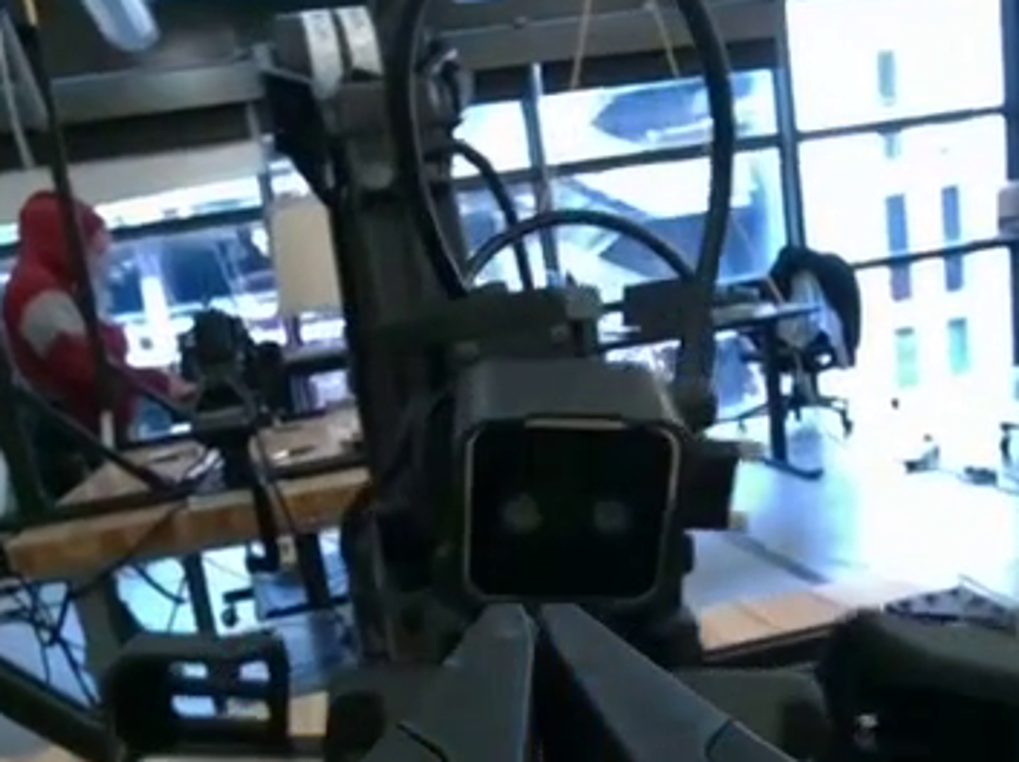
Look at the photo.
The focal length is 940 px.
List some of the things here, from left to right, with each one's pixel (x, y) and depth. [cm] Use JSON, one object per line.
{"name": "wooden desk", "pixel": [310, 503], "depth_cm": 151.4}
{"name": "black office chair", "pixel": [824, 342], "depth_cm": 477.9}

